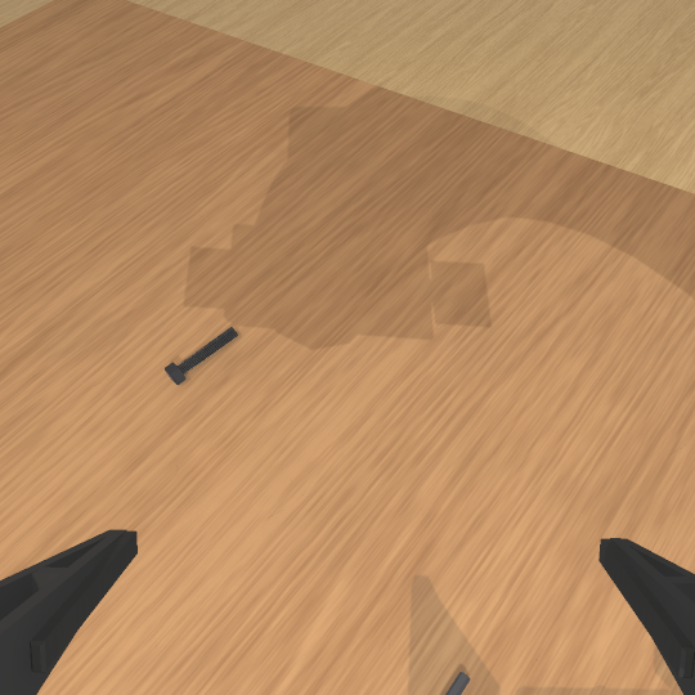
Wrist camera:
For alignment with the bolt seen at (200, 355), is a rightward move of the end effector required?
No.
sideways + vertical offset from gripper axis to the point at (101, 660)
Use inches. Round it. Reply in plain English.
For the TCP to aim directly at the point at (101, 660), the required in-plane correction is 5 inches left and 5 inches down.
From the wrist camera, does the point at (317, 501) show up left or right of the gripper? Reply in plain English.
Compared with the jaws, the point at (317, 501) is off to the left.
